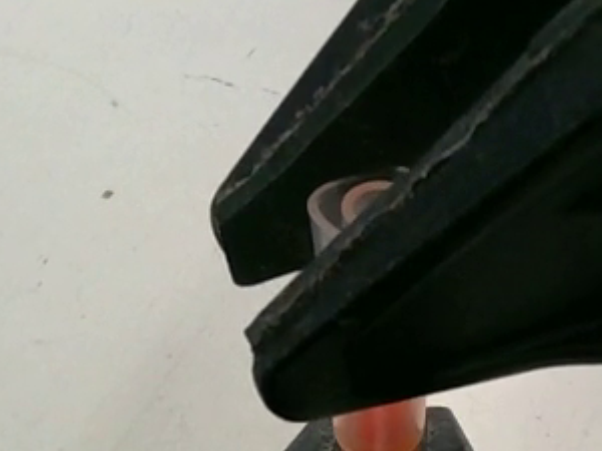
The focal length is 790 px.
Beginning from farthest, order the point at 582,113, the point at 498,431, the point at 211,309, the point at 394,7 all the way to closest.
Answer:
the point at 211,309, the point at 498,431, the point at 394,7, the point at 582,113

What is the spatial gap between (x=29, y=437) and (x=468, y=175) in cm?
39.5

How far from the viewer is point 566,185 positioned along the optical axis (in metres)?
0.062

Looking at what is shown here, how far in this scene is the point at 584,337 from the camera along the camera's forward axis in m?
0.084

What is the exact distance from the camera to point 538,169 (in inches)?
2.46

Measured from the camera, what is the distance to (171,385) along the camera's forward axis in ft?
1.400

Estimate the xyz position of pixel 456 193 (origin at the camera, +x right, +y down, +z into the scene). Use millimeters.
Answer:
(14, -3, 68)

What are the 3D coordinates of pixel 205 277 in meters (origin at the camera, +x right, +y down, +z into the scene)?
(-0.053, 0.031, 0.465)

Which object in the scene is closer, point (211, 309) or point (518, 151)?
point (518, 151)

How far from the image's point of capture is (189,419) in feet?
1.360

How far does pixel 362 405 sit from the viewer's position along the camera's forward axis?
8.8cm

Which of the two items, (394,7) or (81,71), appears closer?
(394,7)

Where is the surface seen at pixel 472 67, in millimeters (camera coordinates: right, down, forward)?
(17, -16, 81)

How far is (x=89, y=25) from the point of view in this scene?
0.588 metres

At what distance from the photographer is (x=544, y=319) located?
3.12 inches

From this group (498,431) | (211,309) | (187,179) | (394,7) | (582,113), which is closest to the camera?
(582,113)

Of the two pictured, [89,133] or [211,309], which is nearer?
[211,309]

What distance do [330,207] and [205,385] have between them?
0.352 m

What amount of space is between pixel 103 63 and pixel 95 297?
0.182m

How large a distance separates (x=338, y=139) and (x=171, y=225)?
40.7cm

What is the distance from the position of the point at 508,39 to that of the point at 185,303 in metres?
0.391

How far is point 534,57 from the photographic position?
0.066 metres
